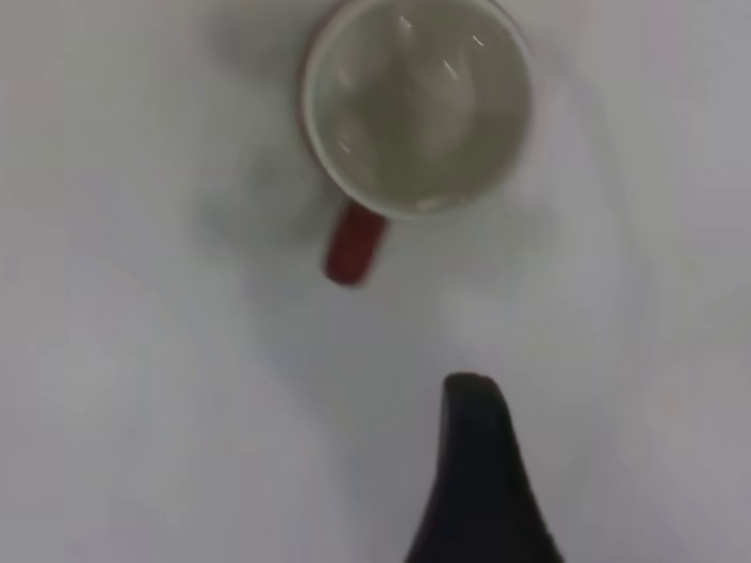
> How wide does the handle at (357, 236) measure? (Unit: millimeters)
19 mm.
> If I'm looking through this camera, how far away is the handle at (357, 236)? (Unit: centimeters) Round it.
37 cm.
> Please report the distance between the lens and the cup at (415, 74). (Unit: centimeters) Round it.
36 cm.
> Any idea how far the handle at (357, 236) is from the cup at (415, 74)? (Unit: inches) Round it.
3 in.
